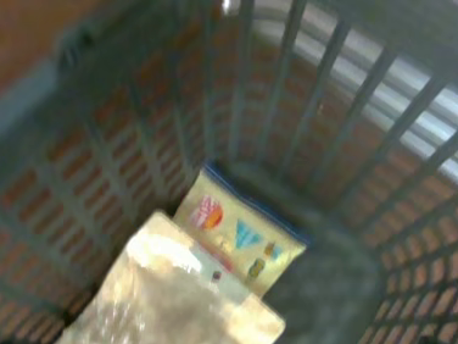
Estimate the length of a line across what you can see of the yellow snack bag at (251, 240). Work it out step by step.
Actual span ≈ 12.8 cm
Edges: (191, 189), (285, 269)
Span in the image = sqrt((285 - 191)^2 + (269 - 189)^2) = 123 px
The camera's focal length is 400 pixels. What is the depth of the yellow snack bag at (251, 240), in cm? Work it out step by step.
Depth = focal length * actual span / span in the image = 400 * 12.8 / 123 = 41.6 cm
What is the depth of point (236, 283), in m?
0.36
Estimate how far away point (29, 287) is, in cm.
28.4
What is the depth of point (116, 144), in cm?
27.7
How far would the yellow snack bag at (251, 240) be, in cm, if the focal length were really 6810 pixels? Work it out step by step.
Depth = focal length * actual span / span in the image = 6810 * 12.8 / 123 = 708.7 cm
